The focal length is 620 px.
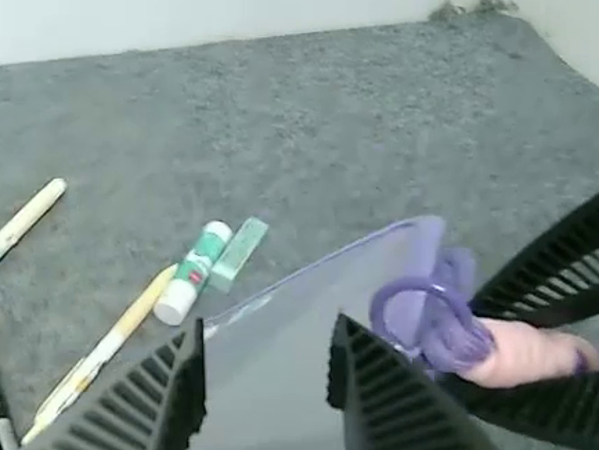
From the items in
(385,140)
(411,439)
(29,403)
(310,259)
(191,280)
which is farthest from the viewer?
(385,140)

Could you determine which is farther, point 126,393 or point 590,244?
point 590,244

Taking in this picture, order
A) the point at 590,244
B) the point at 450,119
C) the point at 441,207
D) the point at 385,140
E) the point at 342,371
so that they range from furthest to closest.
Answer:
the point at 450,119 > the point at 385,140 > the point at 441,207 > the point at 590,244 > the point at 342,371

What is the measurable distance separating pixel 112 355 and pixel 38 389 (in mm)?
44

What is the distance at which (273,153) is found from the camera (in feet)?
1.70

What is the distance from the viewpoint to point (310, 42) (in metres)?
0.66

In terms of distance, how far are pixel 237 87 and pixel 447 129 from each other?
0.20 meters

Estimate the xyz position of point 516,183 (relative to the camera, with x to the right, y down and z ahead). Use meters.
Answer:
(0.190, -0.036, 0.566)

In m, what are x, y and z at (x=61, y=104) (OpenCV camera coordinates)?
(-0.193, -0.098, 0.498)

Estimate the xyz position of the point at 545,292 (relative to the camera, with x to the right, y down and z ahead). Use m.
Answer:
(0.065, 0.018, 0.170)

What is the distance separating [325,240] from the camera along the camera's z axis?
461 millimetres

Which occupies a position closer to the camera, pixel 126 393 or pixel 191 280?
pixel 126 393

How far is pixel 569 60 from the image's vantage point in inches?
29.36

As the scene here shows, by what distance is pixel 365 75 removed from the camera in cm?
63.9

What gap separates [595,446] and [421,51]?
0.61 meters

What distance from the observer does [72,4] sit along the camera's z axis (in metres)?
0.52

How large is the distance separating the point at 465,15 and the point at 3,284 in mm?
629

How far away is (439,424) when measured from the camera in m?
0.10

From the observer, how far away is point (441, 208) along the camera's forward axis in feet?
1.70

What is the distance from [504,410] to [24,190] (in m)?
0.36

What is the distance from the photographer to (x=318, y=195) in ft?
1.62

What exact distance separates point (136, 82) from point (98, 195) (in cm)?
14.8

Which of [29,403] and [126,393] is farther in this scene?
[29,403]
